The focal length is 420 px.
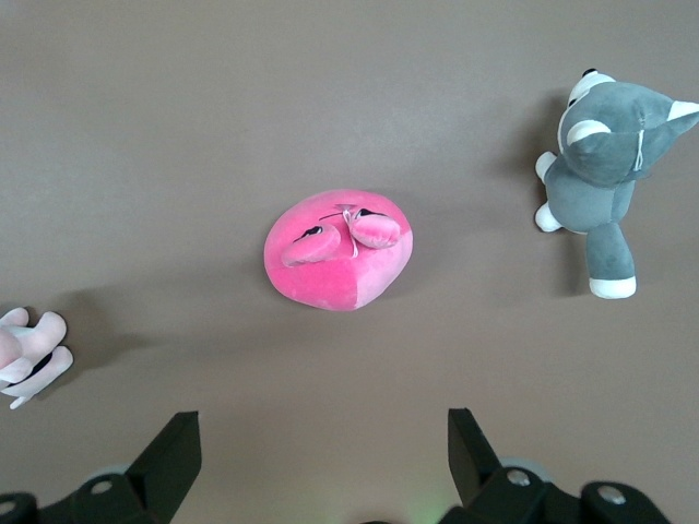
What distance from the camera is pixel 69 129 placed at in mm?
576

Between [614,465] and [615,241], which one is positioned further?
[614,465]

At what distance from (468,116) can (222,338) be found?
47.7cm

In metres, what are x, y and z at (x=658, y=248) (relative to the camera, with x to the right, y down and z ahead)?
(0.452, -0.023, 0.619)

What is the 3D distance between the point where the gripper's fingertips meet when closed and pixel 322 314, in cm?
46.4

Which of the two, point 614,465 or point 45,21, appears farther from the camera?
point 614,465

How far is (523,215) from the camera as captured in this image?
607 millimetres

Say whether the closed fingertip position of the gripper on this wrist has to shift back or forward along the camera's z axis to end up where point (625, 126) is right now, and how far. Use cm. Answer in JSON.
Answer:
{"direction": "forward", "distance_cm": 27.7}

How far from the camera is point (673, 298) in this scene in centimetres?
63.2

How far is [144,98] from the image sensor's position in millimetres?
571

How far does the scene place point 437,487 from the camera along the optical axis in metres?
0.677

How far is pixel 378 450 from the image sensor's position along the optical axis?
0.665 metres

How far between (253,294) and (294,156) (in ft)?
0.677

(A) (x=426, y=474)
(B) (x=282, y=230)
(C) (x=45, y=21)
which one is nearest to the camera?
(B) (x=282, y=230)

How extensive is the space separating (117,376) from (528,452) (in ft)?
2.138

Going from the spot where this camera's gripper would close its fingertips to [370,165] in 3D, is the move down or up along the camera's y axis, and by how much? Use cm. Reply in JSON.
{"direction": "up", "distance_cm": 19.8}

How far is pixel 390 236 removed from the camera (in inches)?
16.79

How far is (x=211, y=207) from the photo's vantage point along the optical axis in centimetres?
59.7

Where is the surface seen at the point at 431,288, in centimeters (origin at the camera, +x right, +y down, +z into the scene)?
(11.7, 3.7, 62.3)

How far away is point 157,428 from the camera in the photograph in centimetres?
65.1

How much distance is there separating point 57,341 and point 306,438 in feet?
1.280

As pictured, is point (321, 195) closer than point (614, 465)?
Yes

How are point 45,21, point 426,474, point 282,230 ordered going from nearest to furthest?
1. point 282,230
2. point 45,21
3. point 426,474

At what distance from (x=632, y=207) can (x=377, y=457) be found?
0.539m

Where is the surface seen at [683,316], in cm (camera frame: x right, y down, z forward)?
(50.4, 8.0, 63.7)

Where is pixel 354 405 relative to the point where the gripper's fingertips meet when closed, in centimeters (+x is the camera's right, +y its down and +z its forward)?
(1.4, 15.9, 48.8)

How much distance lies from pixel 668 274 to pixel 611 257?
187 mm
